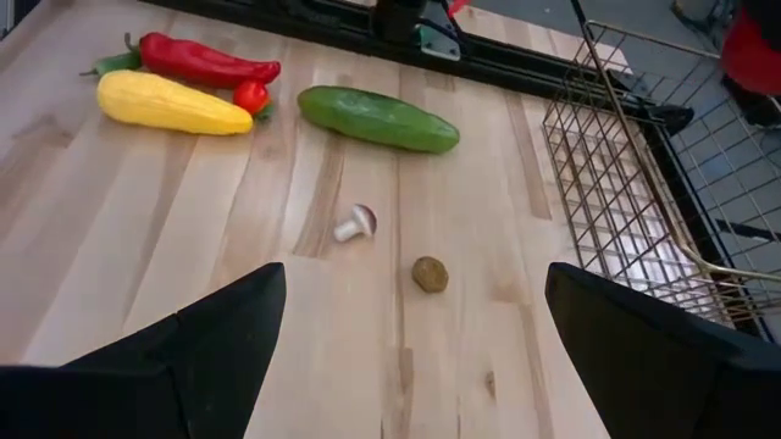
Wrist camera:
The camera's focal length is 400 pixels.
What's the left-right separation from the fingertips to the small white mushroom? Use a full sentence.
The lateral shift required before the jaws line up with the small white mushroom is 0.034 m to the left.
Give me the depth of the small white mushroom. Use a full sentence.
The range from the camera to the small white mushroom is 0.332 m.
